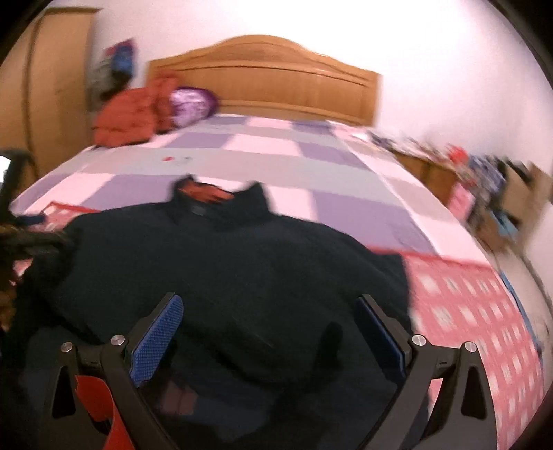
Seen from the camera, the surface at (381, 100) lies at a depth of 54 in.
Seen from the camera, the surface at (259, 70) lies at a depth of 52 in.
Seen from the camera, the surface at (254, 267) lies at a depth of 11 in.
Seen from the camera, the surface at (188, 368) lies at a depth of 6 in.
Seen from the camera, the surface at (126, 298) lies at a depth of 8 in.
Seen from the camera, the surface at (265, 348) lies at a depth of 7 in.
